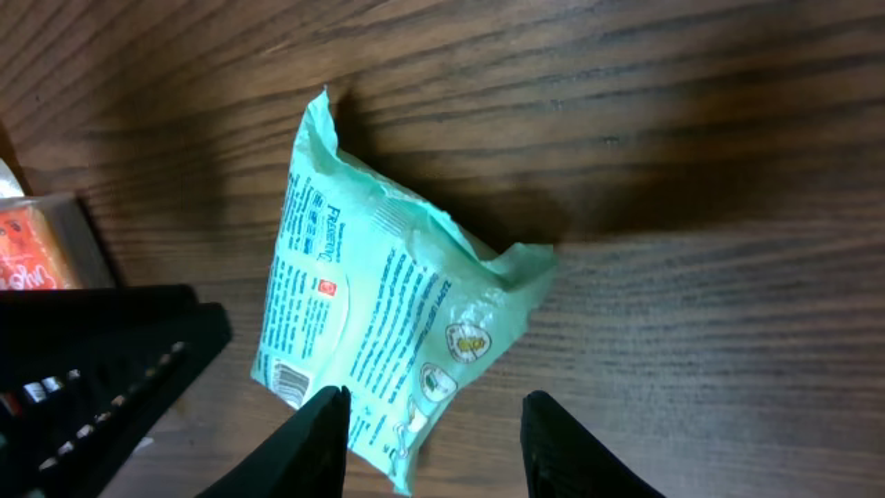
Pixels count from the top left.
which way to nudge the arm for the barcode at column 291, row 381, left or right Left for the barcode at column 291, row 381.
Tell me the along-axis distance from the gripper's tips to the barcode at column 291, row 381. I'd say 5.0 cm.
